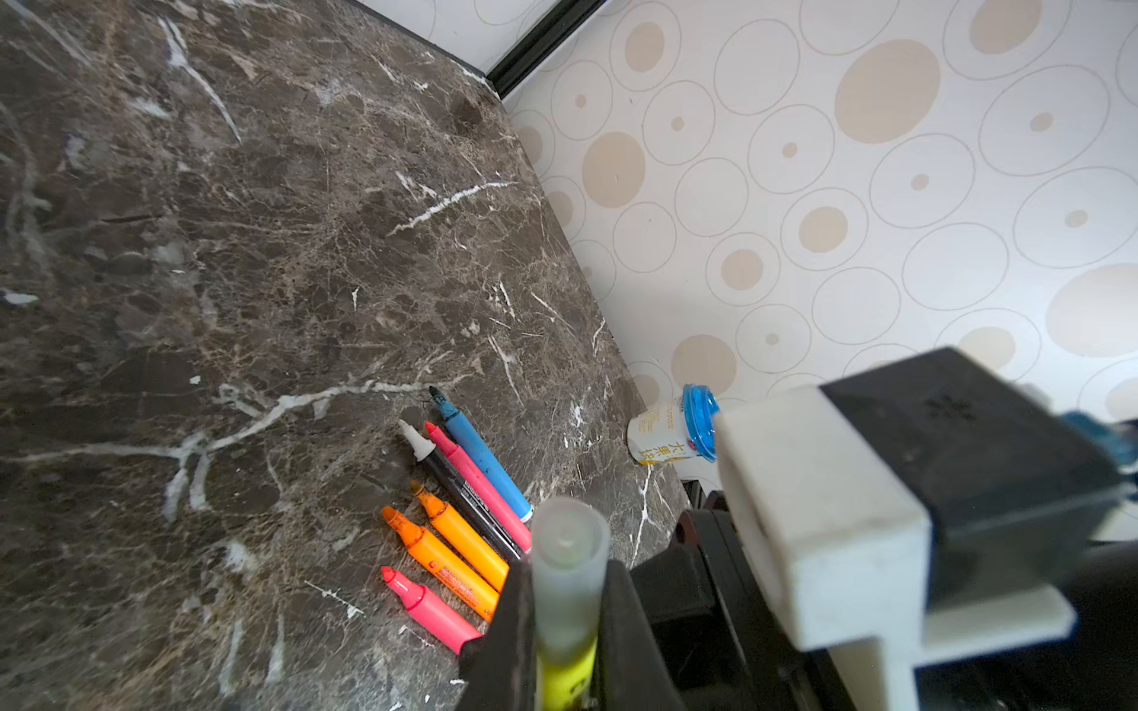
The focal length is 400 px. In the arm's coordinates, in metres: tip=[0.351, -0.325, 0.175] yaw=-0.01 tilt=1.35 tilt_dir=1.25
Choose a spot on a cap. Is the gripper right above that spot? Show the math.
Cap: at (569, 541)
Going straight down, the gripper lands at: (259, 645)
Gap right in the picture ≈ -0.021 m, after correcting for the viewing angle (in raw pixels, the point is right of the landing spot)
Gap up in the picture ≈ 0.000 m
Picture right, in the arm's axes = (cos(yaw), sin(yaw)) = (cos(-0.01), sin(-0.01)) = (1.000, -0.010)
Picture up, in the arm's axes = (-sin(yaw), cos(yaw)) = (0.010, 1.000)
Move = gap right × picture right + gap up × picture up = -0.021 × (1.000, -0.010) + 0.000 × (0.010, 1.000) = (-0.021, 0.000) m
Target = tip + move = (0.351, -0.325) + (-0.021, 0.000) = (0.330, -0.325) m
Length of the move = √((-0.021)² + 0.000²) = 0.021 m
Lined up (within 0.02 m)? 0.021 ≥ 0.02, so no
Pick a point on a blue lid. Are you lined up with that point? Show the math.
Blue lid: at (701, 422)
Going straight down, the gripper lands at: (259, 645)
Gap right in the picture ≈ 0.345 m
Gap up in the picture ≈ 0.236 m
Picture right, in the arm's axes = (cos(yaw), sin(yaw)) = (cos(-0.01), sin(-0.01)) = (1.000, -0.010)
Picture up, in the arm's axes = (-sin(yaw), cos(yaw)) = (0.010, 1.000)
Move = gap right × picture right + gap up × picture up = 0.345 × (1.000, -0.010) + 0.236 × (0.010, 1.000) = (0.347, 0.233) m
Target = tip + move = (0.351, -0.325) + (0.347, 0.233) = (0.698, -0.092) m
Length of the move = √(0.347² + 0.233²) = 0.418 m
Lined up (within 0.02 m)? 0.418 ≥ 0.02, so no
